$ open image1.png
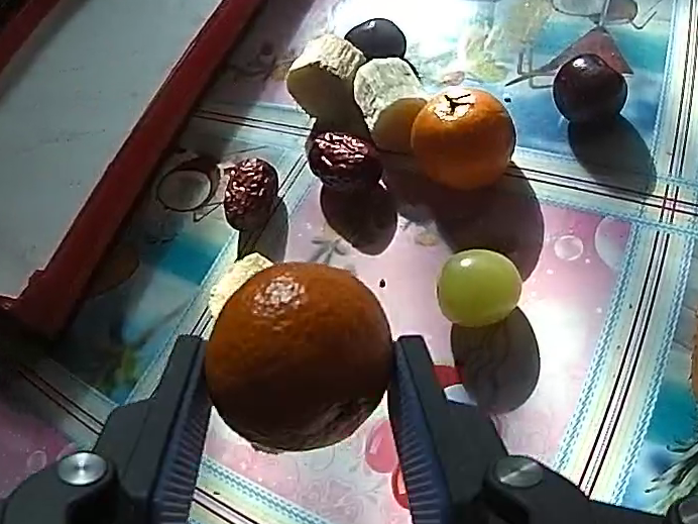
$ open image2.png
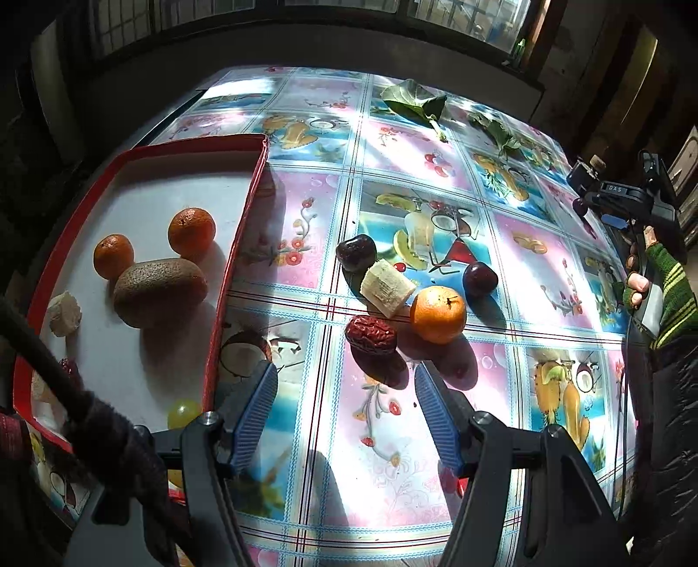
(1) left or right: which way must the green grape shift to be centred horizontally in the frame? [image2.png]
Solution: right
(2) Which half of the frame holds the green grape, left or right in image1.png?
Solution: right
